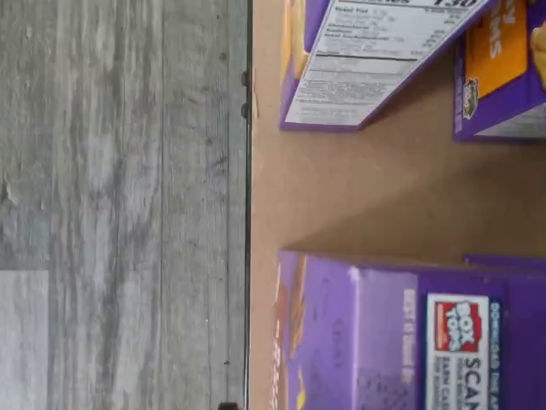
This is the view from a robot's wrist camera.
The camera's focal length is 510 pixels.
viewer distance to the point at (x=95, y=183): 36.4 centimetres.
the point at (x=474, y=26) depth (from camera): 28.3 centimetres.
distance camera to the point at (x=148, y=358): 36.2 centimetres.
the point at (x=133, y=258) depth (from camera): 36.4 centimetres.
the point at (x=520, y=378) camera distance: 10.4 centimetres.
